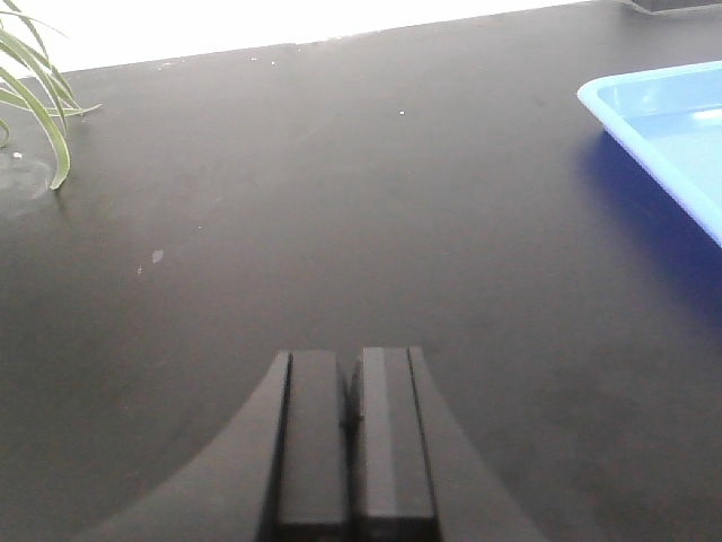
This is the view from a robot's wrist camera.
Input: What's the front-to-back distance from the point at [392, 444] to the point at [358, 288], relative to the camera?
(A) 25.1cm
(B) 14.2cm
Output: A
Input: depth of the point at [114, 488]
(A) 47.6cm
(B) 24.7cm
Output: B
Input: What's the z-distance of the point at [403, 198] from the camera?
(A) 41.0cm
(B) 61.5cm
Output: A
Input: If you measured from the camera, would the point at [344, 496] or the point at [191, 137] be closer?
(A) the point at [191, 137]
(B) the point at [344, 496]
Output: B
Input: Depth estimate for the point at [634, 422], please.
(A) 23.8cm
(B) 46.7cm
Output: A
